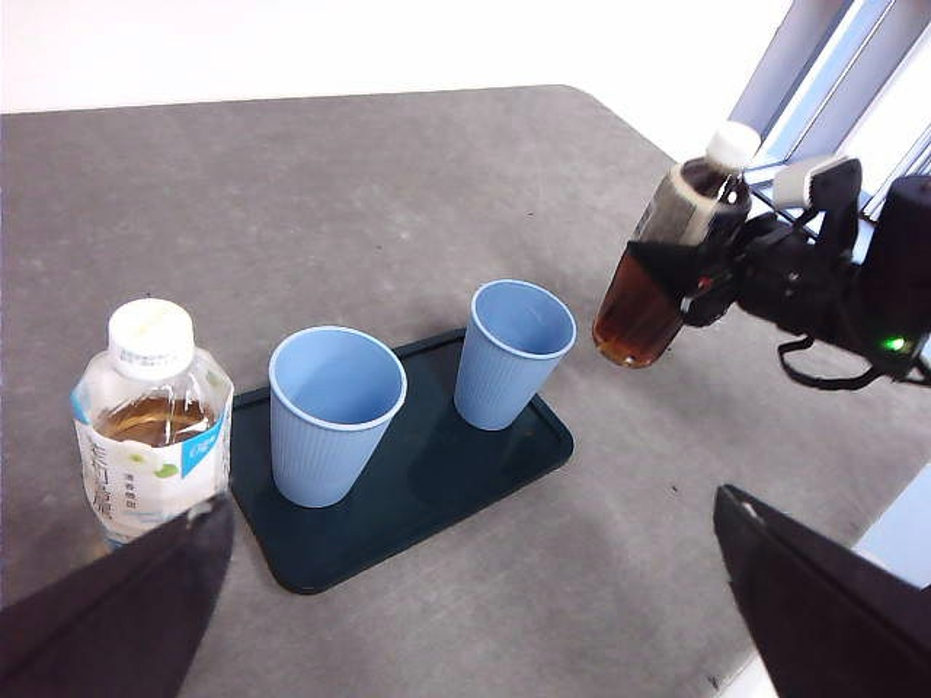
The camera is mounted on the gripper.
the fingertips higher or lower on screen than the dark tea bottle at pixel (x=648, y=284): Lower
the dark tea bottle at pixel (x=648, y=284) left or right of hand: Right
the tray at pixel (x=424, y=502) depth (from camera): 49.0 centimeters
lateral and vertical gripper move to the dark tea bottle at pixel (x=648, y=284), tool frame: 13.2 centimeters right, then 6.0 centimeters down
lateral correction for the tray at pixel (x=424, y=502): Left
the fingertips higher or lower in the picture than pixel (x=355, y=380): Lower
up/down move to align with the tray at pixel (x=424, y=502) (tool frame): 20.6 centimeters down
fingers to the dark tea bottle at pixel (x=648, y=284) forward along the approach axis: 39.3 centimeters
